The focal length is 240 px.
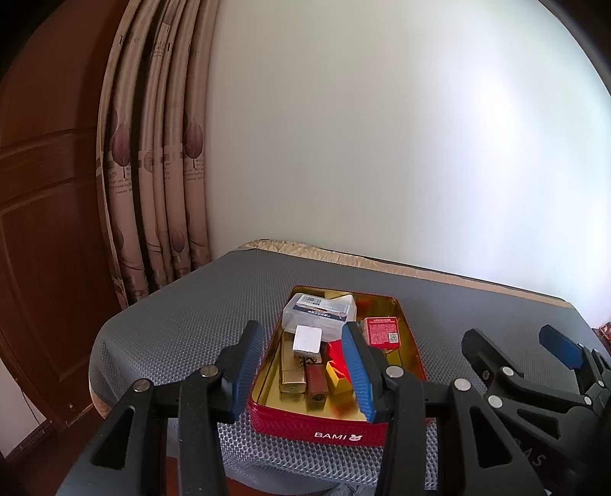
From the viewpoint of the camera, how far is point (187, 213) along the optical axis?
0.818 metres

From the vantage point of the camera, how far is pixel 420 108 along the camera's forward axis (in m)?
0.484

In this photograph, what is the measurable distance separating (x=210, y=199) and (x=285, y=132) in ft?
1.334

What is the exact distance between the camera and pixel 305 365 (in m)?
0.268

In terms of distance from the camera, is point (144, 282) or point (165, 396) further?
point (144, 282)

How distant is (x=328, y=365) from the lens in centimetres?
25.9

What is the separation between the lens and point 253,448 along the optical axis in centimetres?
18.1

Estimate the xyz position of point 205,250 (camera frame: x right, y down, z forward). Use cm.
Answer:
(-39.1, -5.0, 90.7)

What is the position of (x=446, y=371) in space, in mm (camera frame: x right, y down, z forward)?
(222, 167, 278)

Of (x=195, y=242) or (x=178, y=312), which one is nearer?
(x=178, y=312)

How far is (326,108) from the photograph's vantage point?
0.584 metres

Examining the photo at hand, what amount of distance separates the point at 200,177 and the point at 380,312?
78.3 cm

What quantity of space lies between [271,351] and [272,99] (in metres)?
0.736

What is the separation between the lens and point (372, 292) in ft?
1.633

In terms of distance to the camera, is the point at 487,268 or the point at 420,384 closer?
the point at 420,384

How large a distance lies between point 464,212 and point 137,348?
817 mm

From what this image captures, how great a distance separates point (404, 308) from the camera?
44.2 cm
